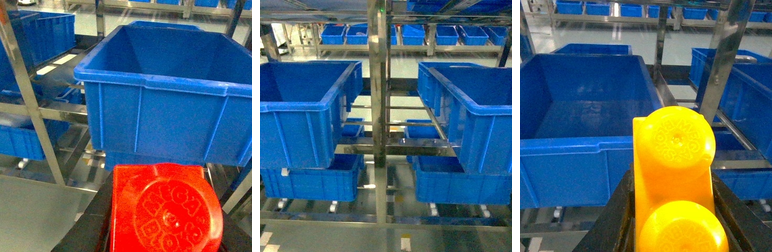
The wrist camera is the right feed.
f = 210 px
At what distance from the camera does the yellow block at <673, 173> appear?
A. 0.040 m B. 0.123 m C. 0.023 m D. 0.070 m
D
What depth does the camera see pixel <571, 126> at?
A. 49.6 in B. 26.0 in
B
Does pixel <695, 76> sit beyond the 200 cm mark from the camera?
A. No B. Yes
A
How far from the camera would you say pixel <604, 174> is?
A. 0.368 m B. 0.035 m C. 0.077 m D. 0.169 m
A
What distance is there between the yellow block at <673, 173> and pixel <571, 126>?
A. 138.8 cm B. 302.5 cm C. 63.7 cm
C
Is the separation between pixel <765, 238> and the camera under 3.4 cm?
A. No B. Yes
A
